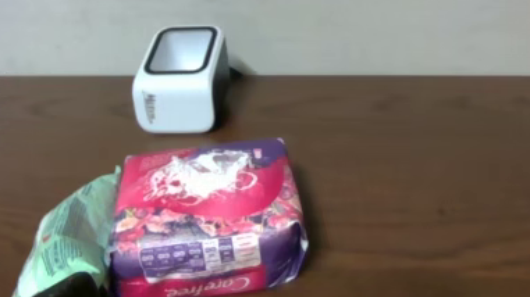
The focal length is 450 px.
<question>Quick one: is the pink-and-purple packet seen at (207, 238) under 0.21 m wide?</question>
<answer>Yes</answer>
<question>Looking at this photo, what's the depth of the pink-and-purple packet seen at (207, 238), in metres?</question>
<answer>0.280</answer>
